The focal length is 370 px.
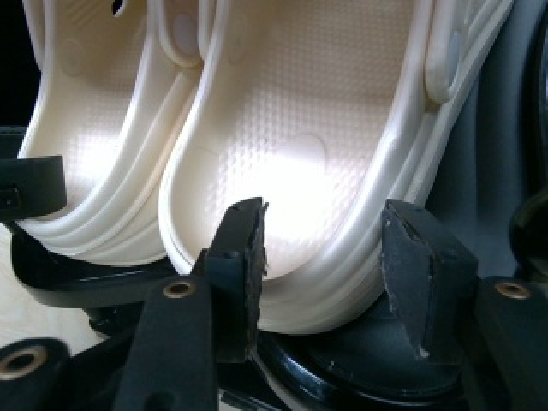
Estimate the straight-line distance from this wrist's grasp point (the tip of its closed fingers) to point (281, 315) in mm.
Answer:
38

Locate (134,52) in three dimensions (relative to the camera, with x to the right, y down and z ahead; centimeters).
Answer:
(-8.1, -9.0, 22.1)

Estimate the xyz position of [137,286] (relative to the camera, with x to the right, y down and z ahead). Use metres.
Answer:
(-0.065, 0.039, 0.181)

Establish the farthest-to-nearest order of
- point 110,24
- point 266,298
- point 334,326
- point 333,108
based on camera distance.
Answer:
point 110,24 > point 333,108 > point 334,326 > point 266,298

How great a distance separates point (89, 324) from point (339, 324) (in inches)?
8.92

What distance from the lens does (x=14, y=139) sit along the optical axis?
18.5 cm

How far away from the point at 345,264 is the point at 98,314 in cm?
24.0

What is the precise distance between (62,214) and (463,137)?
0.584ft

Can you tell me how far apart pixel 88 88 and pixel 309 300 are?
0.170 meters

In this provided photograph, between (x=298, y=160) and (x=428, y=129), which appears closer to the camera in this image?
(x=428, y=129)

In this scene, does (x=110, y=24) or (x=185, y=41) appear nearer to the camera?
(x=185, y=41)

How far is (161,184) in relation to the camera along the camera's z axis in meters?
0.166

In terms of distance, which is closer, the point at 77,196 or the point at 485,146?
the point at 485,146

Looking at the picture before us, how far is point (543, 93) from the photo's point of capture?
5.78 inches

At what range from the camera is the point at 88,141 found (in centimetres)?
19.6

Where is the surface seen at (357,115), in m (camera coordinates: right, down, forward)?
(0.035, -0.037, 0.152)

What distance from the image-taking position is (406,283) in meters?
0.084

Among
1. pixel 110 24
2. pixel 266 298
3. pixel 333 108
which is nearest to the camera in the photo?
pixel 266 298

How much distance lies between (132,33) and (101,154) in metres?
0.084

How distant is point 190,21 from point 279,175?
0.080m

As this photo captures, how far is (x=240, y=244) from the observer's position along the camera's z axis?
80 mm

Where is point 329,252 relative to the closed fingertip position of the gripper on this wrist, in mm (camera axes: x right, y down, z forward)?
(4, 9, 8)

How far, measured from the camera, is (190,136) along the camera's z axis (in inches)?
6.22

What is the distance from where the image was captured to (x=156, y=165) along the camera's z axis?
16.6 centimetres

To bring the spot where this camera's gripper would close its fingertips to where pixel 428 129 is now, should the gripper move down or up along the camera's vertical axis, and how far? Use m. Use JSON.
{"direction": "up", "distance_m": 0.034}

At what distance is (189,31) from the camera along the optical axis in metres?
0.167

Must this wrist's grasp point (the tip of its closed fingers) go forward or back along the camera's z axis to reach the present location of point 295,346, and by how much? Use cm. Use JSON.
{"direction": "forward", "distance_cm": 2.4}
